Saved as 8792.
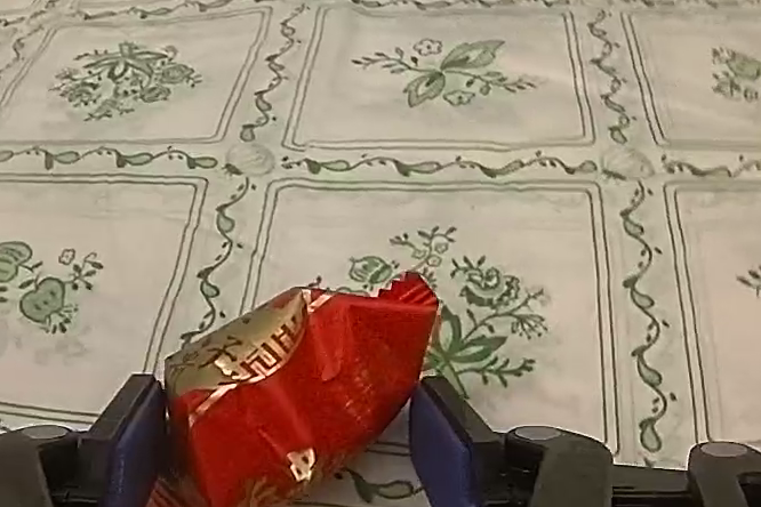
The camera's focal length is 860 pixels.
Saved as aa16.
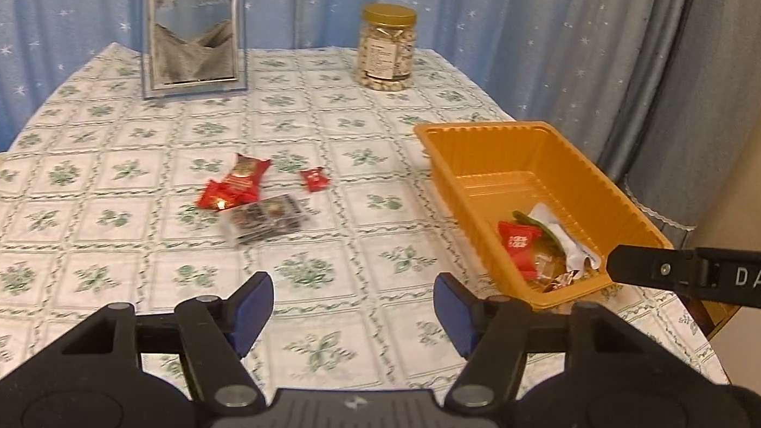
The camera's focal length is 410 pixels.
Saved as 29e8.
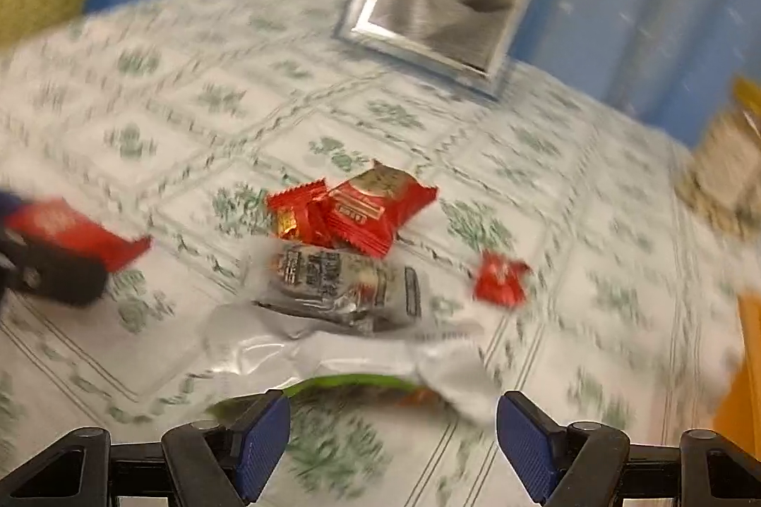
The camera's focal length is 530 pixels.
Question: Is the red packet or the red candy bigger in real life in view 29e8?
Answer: the red packet

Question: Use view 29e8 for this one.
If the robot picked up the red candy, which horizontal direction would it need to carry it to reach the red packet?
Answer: left

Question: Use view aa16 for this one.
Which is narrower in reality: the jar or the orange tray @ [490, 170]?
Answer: the jar

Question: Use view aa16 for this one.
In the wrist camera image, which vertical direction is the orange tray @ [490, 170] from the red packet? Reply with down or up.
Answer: up

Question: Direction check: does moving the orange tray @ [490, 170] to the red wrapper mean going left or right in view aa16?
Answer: left

